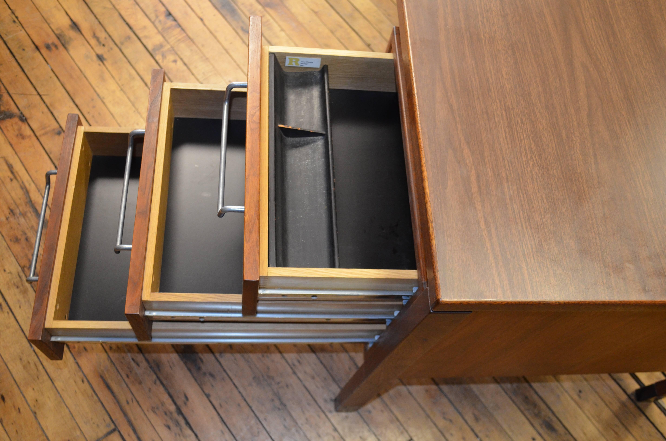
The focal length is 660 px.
* **front-most of the chrome drawer handle @ column 224, row 155, the surface at column 294, row 276:** surface at column 294, row 276
* **front-most of the open drawer @ column 106, row 272, the surface at column 445, row 266:** surface at column 445, row 266
* **depth reading for the surface at column 406, row 256 (centimetres):** 94.1
* **straight-line distance the surface at column 294, row 276 to the surface at column 406, row 256 (centimetres):** 23.4
